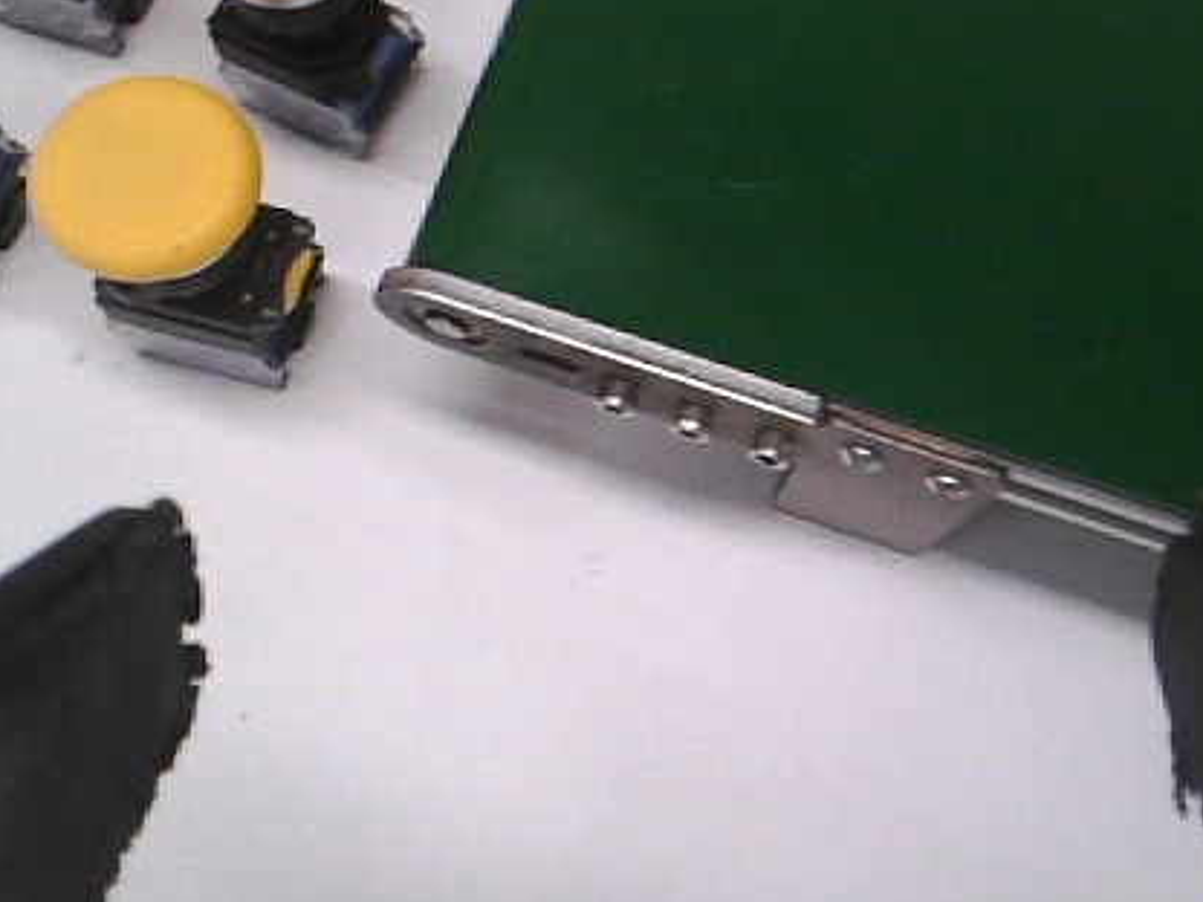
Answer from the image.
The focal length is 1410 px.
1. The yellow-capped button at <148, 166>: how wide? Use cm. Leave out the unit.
3.7
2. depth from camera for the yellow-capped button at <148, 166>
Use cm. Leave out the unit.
24.3
